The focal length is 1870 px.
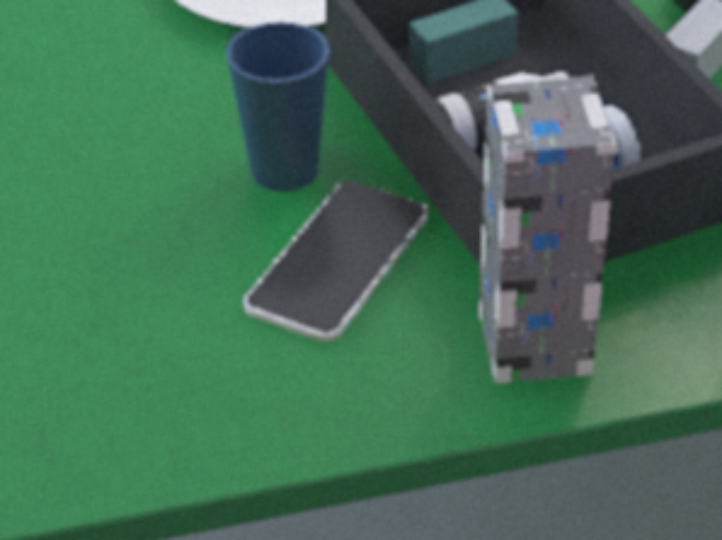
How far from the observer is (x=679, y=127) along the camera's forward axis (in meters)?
1.388

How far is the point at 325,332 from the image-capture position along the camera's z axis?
49.57 inches

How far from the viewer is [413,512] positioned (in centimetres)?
203.3

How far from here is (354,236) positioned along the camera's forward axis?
1330 millimetres

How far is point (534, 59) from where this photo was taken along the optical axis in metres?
1.489

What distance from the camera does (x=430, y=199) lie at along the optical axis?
4.495 ft
